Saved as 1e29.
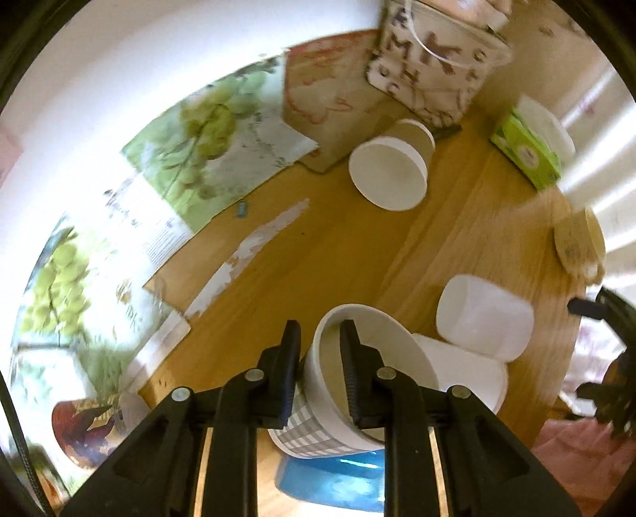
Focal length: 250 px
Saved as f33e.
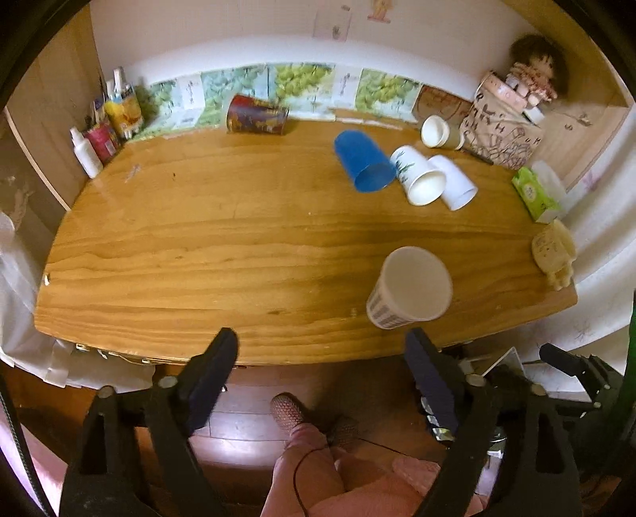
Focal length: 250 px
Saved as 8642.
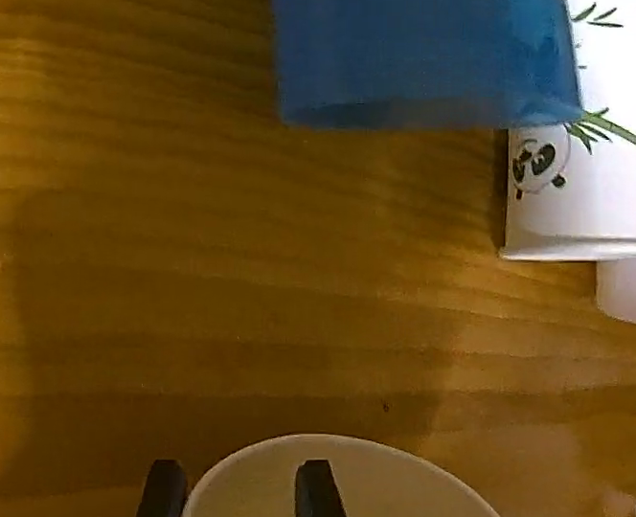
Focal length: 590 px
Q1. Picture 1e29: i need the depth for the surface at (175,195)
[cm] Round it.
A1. About 20 cm.

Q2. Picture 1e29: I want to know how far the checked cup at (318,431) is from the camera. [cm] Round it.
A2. Somewhere near 9 cm.

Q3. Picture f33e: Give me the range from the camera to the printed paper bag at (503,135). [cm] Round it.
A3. Looks like 40 cm.

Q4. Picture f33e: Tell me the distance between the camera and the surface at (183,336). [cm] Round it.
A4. It's 24 cm away.

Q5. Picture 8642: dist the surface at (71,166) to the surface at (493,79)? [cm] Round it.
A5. 8 cm or so.

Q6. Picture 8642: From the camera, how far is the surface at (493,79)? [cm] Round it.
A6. 10 cm, roughly.

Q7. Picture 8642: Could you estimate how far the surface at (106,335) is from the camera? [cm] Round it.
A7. Estimated at 12 cm.

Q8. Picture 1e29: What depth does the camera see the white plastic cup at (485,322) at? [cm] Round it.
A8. About 16 cm.

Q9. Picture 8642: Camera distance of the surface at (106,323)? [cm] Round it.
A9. 12 cm or so.

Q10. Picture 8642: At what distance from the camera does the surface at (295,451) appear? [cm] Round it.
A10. I'd estimate 13 cm.

